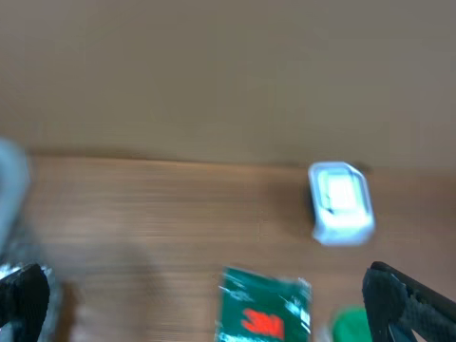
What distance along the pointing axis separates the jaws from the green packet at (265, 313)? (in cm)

25.4 centimeters

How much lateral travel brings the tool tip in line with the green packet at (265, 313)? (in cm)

right 8.8 centimeters

